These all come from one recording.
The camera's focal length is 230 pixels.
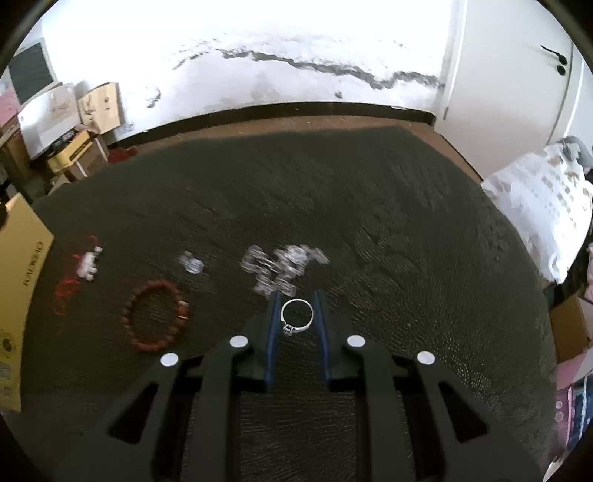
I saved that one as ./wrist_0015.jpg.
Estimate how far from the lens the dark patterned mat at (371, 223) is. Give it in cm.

20.3 cm

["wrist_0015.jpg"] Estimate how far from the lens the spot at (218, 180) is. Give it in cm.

24.4 cm

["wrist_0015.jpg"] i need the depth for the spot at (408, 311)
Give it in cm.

15.2 cm

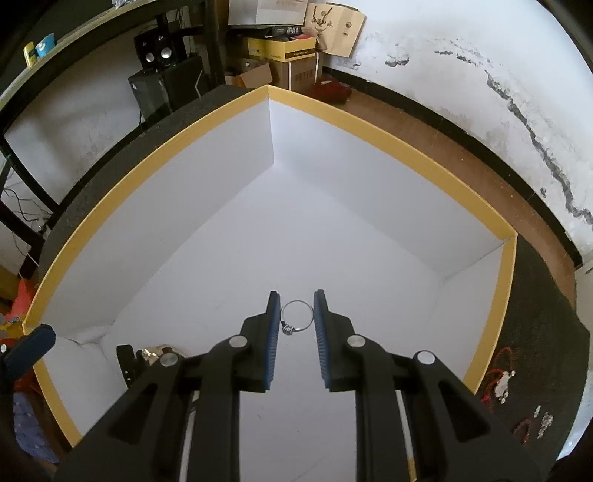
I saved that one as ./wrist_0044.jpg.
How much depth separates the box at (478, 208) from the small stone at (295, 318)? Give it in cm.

6.7 cm

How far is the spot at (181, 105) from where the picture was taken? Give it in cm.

71.6 cm

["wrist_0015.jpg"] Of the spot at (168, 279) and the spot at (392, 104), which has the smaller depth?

The spot at (168, 279)

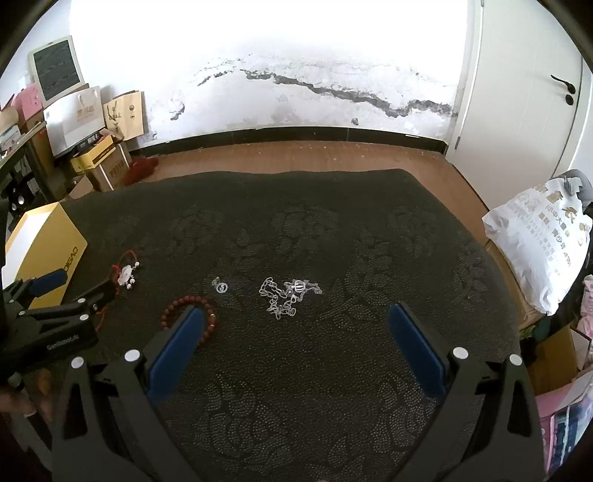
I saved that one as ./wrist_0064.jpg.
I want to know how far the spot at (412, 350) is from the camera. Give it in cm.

8.0 cm

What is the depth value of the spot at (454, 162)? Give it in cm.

130.8 cm

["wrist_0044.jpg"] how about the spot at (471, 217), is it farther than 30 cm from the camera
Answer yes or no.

No

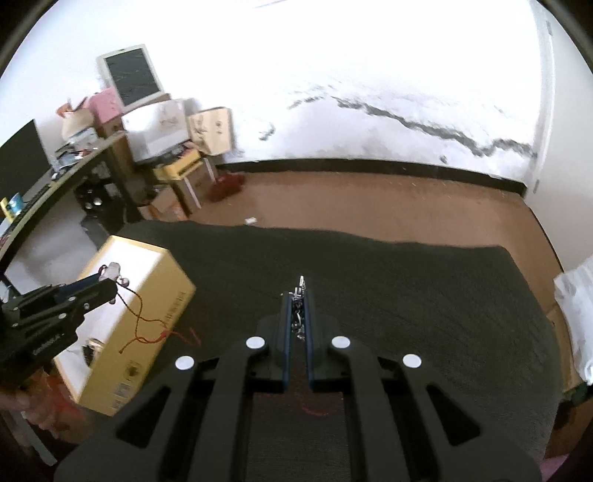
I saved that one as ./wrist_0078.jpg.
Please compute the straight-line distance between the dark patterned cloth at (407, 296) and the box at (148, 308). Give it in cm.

41.0 cm

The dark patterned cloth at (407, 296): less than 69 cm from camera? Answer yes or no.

Yes

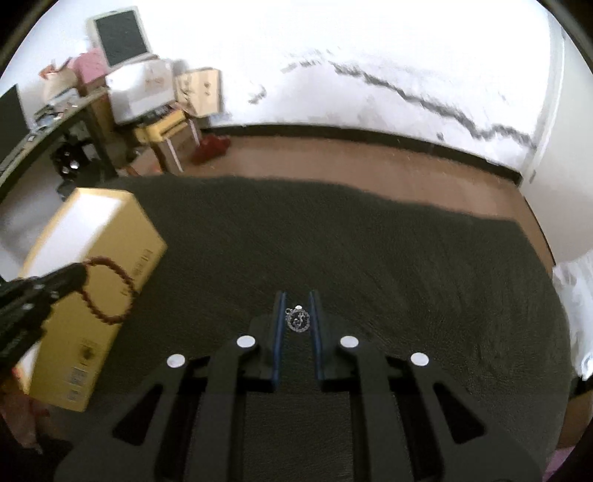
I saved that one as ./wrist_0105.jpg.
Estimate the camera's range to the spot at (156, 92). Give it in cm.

98.2 cm

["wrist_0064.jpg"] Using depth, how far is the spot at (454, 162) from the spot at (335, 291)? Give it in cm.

166.3 cm

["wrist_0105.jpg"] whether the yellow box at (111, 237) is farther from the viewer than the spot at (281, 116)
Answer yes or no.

No

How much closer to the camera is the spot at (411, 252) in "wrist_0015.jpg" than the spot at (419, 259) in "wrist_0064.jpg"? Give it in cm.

8.5 cm

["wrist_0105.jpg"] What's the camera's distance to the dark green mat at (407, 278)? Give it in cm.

24.8 cm

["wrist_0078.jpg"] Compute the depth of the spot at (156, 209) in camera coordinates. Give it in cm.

113.7 cm

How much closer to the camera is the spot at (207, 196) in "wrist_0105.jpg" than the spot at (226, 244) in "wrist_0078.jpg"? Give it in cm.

10.3 cm

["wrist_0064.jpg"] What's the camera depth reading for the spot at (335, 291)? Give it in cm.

24.3 cm

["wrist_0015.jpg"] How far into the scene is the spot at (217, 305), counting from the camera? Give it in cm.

15.7 cm

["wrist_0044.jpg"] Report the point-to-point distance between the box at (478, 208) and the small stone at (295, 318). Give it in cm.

16.8 cm

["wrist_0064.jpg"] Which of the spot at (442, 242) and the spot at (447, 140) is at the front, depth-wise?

The spot at (442, 242)

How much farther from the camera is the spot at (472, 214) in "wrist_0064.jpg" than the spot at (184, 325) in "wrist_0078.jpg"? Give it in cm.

65.1 cm

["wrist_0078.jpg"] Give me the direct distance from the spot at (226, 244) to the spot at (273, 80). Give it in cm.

124.8 cm

